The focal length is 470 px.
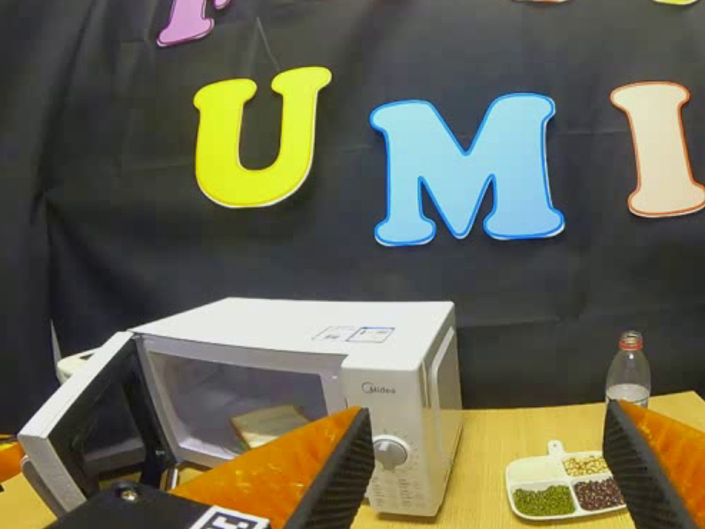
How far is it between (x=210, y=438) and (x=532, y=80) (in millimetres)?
875

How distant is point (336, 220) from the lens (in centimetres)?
85.0

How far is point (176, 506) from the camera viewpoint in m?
0.08

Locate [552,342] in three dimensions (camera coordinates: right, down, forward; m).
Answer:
(0.346, 0.165, 0.748)

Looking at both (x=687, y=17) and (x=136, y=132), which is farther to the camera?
(x=136, y=132)

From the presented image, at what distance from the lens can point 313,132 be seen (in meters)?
0.85

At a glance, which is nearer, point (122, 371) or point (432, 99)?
point (122, 371)

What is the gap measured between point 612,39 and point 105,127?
3.883 feet

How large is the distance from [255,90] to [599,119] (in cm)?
69.2

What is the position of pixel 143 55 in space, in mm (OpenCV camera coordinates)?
(-567, -553, 960)

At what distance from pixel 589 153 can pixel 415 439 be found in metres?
0.62

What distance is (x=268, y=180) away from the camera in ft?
2.88

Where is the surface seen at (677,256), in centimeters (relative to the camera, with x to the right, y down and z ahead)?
(56.9, -0.4, 66.6)

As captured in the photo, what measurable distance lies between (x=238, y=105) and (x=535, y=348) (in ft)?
2.62

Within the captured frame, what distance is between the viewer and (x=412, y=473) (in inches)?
17.55

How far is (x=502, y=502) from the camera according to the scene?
0.47m

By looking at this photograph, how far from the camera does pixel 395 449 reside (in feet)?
1.45

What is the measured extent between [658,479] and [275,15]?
1.07m

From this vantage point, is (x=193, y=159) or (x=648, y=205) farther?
(x=193, y=159)

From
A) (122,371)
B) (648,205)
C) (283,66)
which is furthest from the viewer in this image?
(283,66)

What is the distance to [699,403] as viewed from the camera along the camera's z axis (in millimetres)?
584

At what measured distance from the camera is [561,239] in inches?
28.94

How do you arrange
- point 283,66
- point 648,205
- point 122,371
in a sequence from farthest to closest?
point 283,66
point 648,205
point 122,371
